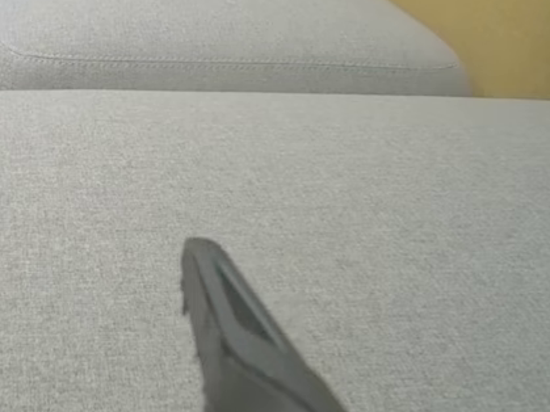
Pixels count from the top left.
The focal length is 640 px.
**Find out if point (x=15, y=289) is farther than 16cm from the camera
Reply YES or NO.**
YES

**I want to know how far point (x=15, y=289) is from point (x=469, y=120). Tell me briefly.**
Straight line: 37.3cm.

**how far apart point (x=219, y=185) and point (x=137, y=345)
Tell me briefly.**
Approximately 13.4cm.

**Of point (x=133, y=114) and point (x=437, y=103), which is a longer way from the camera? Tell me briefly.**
Probably point (x=437, y=103).

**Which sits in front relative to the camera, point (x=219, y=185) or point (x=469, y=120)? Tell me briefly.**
Going with point (x=219, y=185).

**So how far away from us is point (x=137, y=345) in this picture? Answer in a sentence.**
The depth is 25.5cm.

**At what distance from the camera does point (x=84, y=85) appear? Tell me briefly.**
62.8cm.

